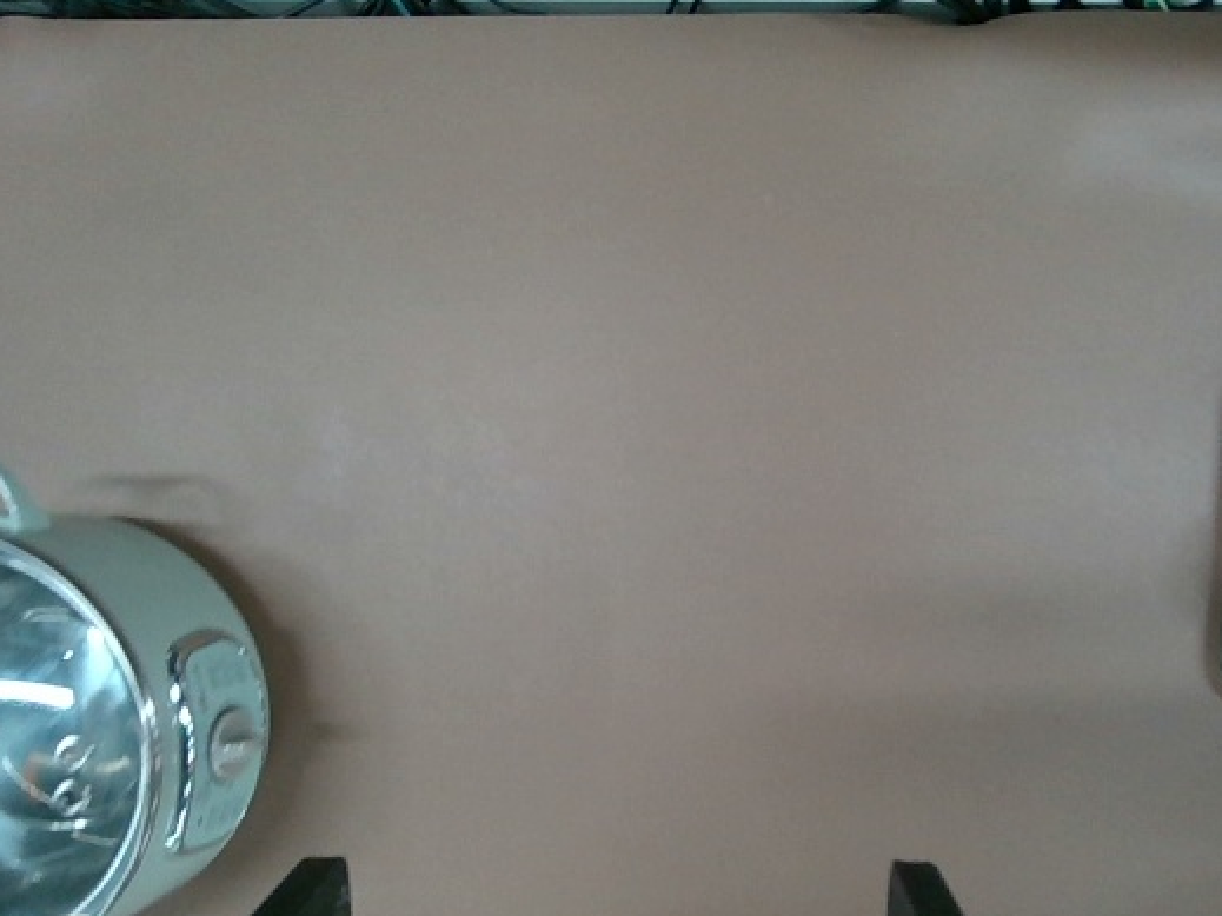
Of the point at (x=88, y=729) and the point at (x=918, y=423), the point at (x=918, y=423) is lower.
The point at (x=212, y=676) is 8.7 cm above the table.
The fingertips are 41.2 cm off the table.
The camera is 57.5 cm above the table.
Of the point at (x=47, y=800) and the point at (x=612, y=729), the point at (x=47, y=800) is higher.
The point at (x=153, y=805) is 12.8 cm above the table.
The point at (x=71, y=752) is 5.9 cm above the table.
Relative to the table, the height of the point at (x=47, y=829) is 5.6 cm.
